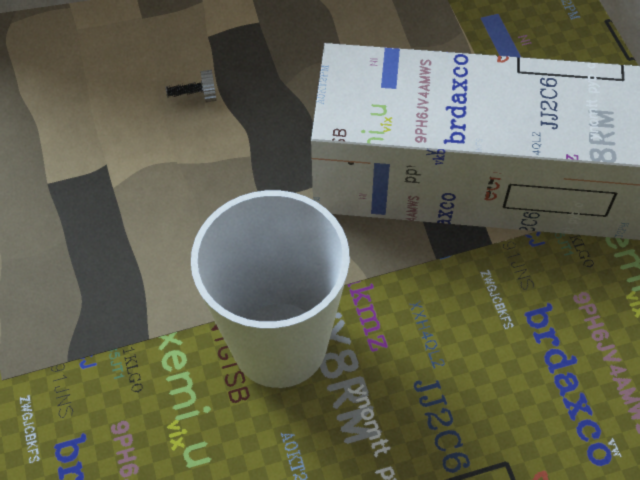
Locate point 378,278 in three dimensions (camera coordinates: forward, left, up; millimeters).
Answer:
(550, -32, -21)

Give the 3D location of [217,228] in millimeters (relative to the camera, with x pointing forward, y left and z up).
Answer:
(465, 48, 5)

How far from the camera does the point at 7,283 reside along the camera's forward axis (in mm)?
550

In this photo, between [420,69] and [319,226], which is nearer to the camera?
[319,226]

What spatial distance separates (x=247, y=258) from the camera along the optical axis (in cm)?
49.8

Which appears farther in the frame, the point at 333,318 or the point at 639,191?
the point at 639,191

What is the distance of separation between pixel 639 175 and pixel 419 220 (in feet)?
0.406

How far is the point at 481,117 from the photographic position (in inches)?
20.35

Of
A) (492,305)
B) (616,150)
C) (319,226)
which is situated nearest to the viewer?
(319,226)

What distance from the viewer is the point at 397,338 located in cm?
53.1

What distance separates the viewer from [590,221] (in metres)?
0.548

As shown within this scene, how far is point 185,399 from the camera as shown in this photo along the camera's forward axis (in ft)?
1.688

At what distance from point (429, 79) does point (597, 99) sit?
8.9cm

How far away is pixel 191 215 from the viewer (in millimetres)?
571

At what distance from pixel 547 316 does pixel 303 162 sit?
0.168 metres

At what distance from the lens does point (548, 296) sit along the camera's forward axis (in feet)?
1.781

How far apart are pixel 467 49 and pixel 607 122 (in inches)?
5.68
